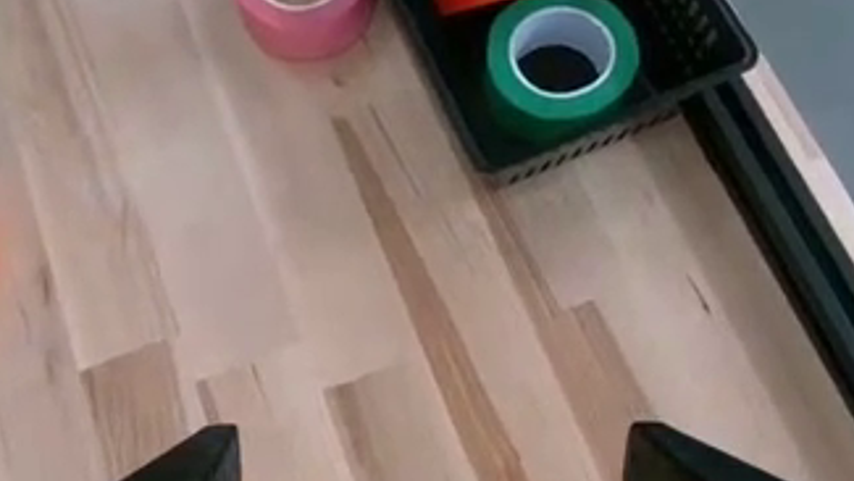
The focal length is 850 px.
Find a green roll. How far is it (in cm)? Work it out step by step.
Pixel: (555, 19)
Opposite edges: (490, 92), (626, 24)
Apparent size = √((626 − 490)² + (92 − 24)²) = 152 px
Physical size ≈ 6.2 cm
Distance from the camera = focal length × physical size ÷ apparent size = 850 × 6.2 ÷ 152 = 34.7 cm
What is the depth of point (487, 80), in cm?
34.9
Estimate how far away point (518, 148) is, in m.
0.355
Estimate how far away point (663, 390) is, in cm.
32.8
